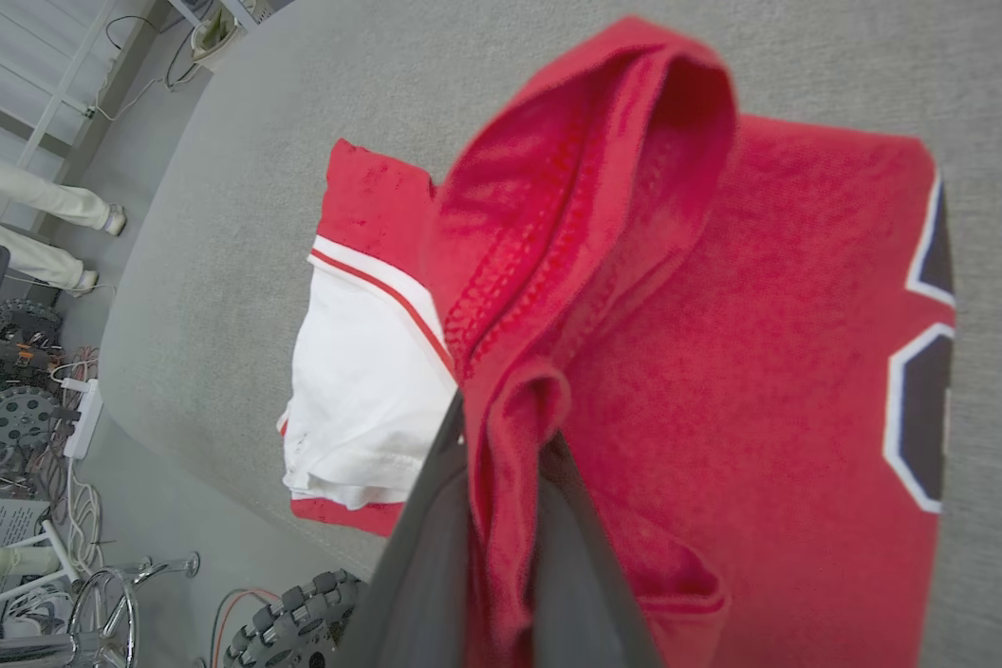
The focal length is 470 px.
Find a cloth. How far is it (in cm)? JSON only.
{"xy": [730, 314], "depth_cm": 15.2}
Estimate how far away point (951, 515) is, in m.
0.121
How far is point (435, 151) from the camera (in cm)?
26.2
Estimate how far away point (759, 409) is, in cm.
14.3
